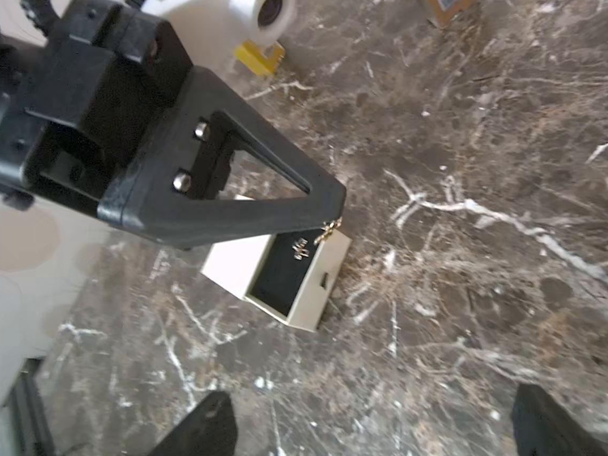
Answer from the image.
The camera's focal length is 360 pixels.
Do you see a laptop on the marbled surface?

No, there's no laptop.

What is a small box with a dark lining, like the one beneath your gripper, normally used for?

It's normally used for storing or presenting small items such as jewellery.

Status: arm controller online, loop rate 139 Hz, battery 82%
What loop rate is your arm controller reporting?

139 Hz

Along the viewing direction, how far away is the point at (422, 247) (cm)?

24.9 cm

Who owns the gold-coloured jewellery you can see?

I can't tell who owns it.

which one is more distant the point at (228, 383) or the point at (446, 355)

The point at (228, 383)

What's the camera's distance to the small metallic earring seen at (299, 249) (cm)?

31.1 cm

